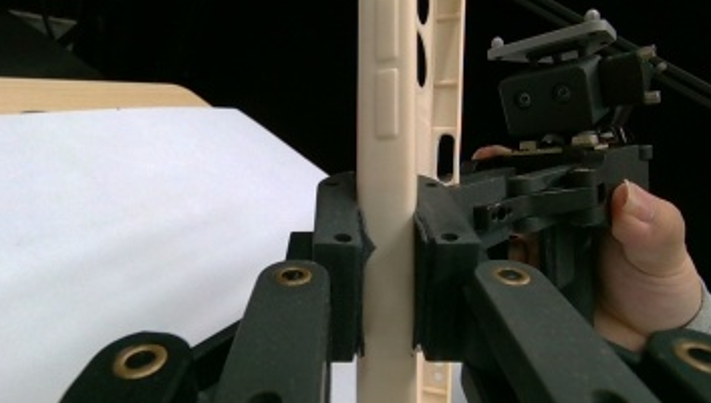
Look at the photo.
[INFO] viewer distance to the spot at column 579, row 99: 19.8 cm
[INFO] the spot at column 550, row 81 camera distance: 20.3 cm
[INFO] farther one between the spot at column 53, row 83 and the spot at column 105, row 166: the spot at column 53, row 83
[INFO] the spot at column 9, row 212 depth from viewpoint: 27.0 cm
